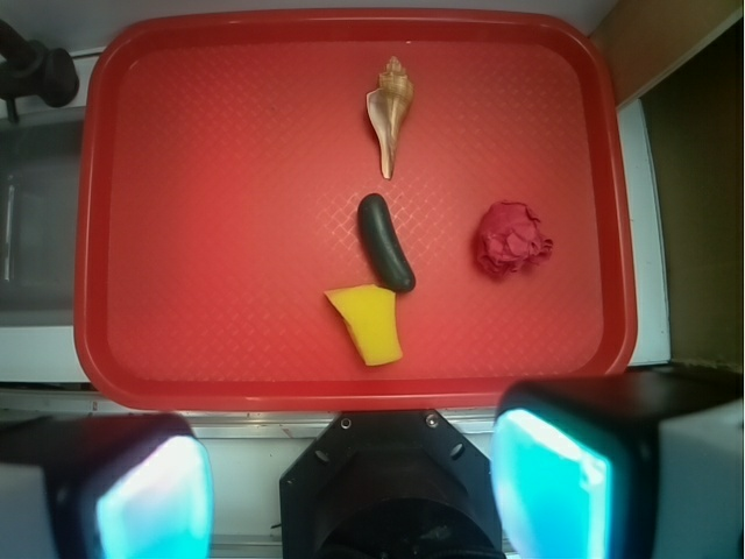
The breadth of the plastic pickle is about 24mm.
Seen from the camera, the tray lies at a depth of 281mm.
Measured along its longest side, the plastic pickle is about 70mm.
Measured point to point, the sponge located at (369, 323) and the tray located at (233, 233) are 121mm apart.
